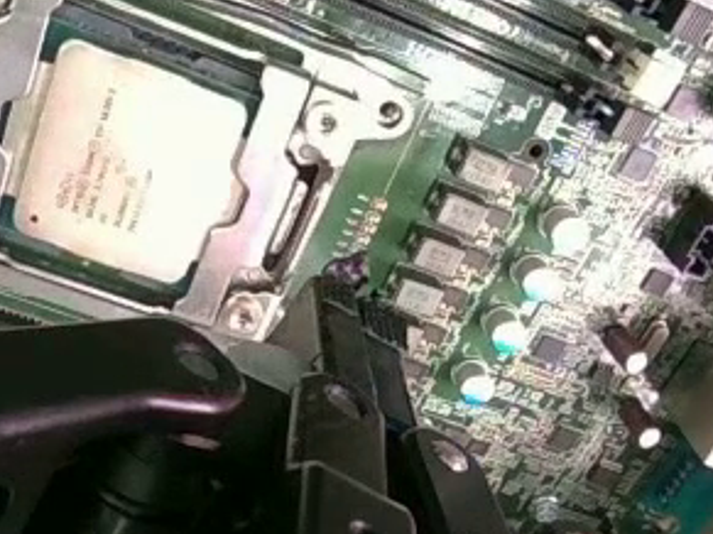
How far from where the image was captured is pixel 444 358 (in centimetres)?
23.1

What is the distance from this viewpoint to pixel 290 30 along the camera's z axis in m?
0.195

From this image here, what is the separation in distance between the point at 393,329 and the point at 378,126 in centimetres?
5.8

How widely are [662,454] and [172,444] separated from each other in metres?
0.175

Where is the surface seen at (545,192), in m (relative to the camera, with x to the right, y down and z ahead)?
(0.040, -0.015, 0.216)

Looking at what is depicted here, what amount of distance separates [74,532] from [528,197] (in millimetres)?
139

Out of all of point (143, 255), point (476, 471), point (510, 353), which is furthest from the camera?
point (510, 353)

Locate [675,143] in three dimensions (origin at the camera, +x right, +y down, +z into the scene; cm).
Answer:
(6.6, -2.5, 21.5)

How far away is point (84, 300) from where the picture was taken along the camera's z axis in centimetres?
21.2

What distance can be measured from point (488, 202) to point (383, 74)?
0.036 m

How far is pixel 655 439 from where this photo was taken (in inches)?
9.12

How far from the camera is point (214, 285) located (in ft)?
0.686

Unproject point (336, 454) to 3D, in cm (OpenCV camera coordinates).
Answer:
(-0.2, 2.2, 11.0)

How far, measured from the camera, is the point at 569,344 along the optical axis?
232 mm

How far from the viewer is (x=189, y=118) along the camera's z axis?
19.3 centimetres

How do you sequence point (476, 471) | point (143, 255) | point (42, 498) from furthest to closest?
point (143, 255) > point (476, 471) > point (42, 498)

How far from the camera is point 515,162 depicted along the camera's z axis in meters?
0.212

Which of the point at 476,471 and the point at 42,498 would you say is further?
the point at 476,471

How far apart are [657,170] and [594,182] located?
1.4 cm

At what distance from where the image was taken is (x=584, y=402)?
24.0 centimetres

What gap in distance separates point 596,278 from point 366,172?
59 mm

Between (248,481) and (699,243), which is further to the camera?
(699,243)

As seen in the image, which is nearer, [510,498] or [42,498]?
[42,498]
